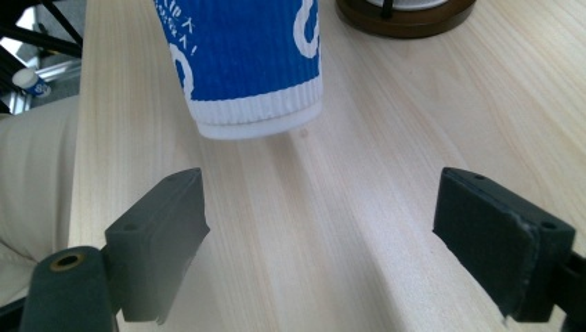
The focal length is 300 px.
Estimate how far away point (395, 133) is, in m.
0.18
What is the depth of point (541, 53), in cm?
19.9
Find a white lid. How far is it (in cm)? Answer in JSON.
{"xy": [25, 79], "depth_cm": 117.7}
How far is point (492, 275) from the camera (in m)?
0.07
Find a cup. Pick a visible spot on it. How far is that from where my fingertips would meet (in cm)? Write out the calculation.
Where the fingertips would meet: pixel (316, 183), depth ≈ 11.2 cm
Cup: pixel (245, 42), depth ≈ 9.7 cm
Ahead = object depth − fingertip depth = 9.7 − 11.2 = -1.5 cm
Right of the fingertips ≈ -2.4 cm
Down from the fingertips ≈ -4.6 cm
Distance = √(ahead² + right² + down²) = √((-1.5)² + (-2.4)² + (-4.6)²) = 5.4 cm
